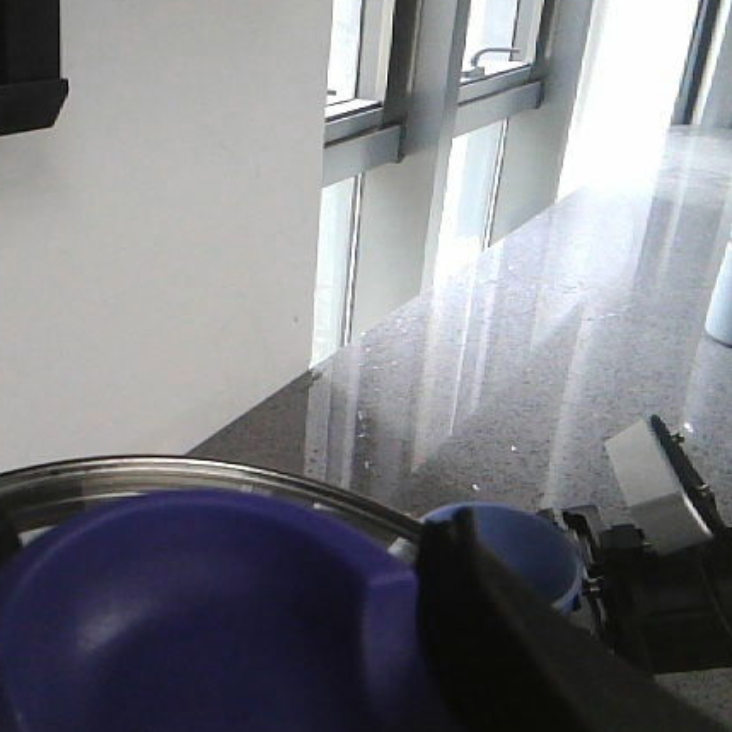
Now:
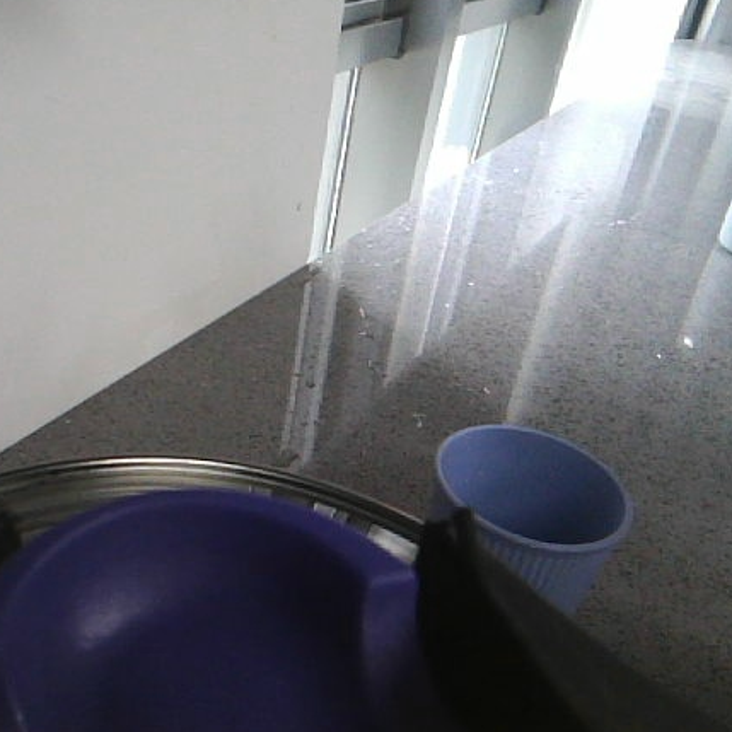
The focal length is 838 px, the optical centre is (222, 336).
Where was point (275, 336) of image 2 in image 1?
[277, 442]
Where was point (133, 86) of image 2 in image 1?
[132, 234]
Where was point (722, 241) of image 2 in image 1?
[708, 330]
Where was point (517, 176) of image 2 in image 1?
[511, 274]
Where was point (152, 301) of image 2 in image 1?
[160, 416]
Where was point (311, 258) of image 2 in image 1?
[313, 364]
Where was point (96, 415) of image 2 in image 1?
hidden
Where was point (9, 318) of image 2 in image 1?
[28, 442]
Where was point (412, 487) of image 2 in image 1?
hidden
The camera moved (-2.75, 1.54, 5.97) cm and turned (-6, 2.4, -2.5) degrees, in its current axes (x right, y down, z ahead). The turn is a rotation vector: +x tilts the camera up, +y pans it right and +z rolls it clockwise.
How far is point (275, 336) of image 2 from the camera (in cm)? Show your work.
Match in image 1: (277, 442)
Lens distortion: small
Corrected for the turn = (277, 442) rotated by (6, -2.4, 2.5) degrees = (239, 355)
Shift in x = 239 − 275 = -36 px
Pixels from centre = 239 − 222 = 17 px
Depth = (focal length × move right − pixels from centre × move ahead) ÷ shift = (838 × (-2.75) − 17 × 5.97) ÷ (-36) = (-2304.5 − 101.49) ÷ (-36) = -2405.99 ÷ (-36) = 66.8 cm
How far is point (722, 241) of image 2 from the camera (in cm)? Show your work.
Match in image 1: (708, 330)
Lens distortion: small
Corrected for the turn = (708, 330) rotated by (6, -2.4, 2.5) degrees = (666, 263)
Shift in x = 666 − 722 = -56 px
Pixels from centre = 666 − 222 = 444 px
Depth = (focal length × move right − pixels from centre × move ahead) ÷ shift = (838 × (-2.75) − 444 × 5.97) ÷ (-56) = (-2304.5 − 2650.68) ÷ (-56) = -4955.18 ÷ (-56) = 88.5 cm
